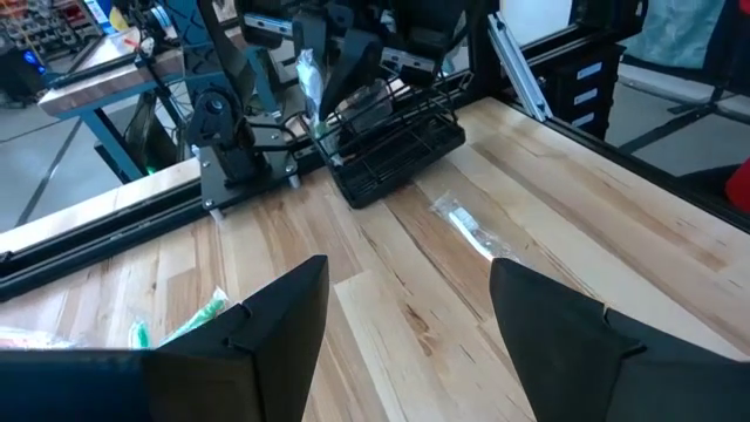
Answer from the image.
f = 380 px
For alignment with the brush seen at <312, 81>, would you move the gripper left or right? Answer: Left, judging by the image.
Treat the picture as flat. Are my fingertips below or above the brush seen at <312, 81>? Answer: The fingertips appear below the brush seen at <312, 81> in the picture.
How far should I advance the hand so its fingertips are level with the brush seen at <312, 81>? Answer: Approximately 22.1cm.
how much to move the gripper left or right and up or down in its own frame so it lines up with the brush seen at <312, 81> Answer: Go 6.2cm left and 5.2cm up.
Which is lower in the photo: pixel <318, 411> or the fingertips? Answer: In the photo, pixel <318, 411> appears lower than the fingertips.
